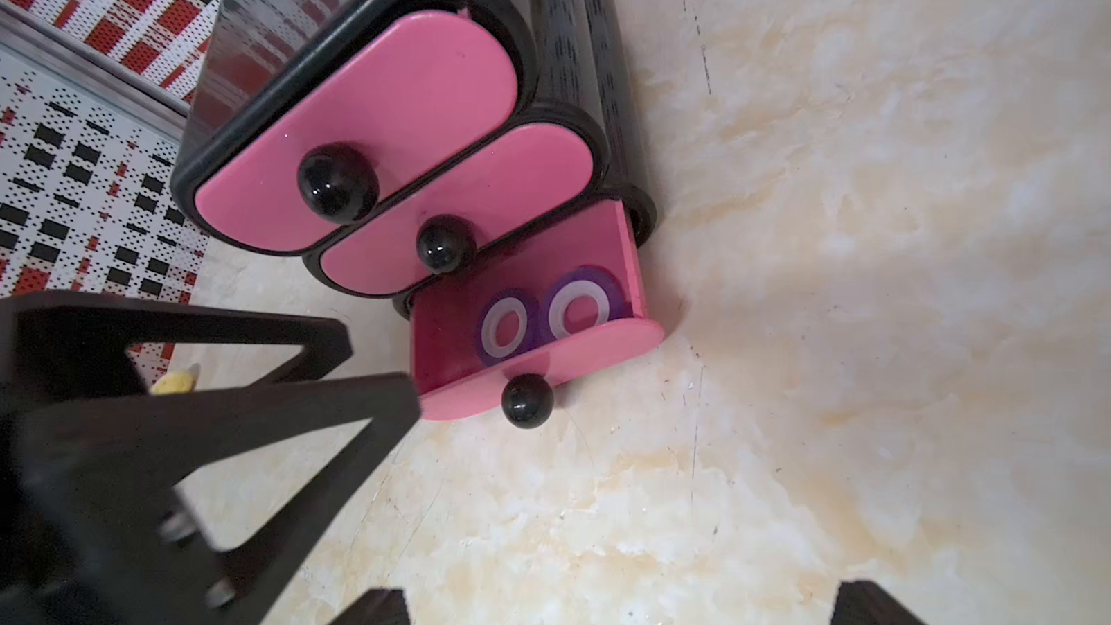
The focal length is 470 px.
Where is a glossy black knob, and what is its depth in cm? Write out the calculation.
Pixel: (335, 174)
Endpoints: (304, 200), (371, 166)
Apparent span = √((371 − 304)² + (200 − 166)²) = 75 px
Real span ≈ 3.1 cm
Depth = focal length × real span / apparent span = 470 × 3.1 / 75 = 19.4 cm
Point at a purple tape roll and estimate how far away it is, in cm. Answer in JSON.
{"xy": [510, 301], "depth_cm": 31.9}
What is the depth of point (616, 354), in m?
0.279
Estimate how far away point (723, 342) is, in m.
0.266
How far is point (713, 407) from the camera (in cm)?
25.9
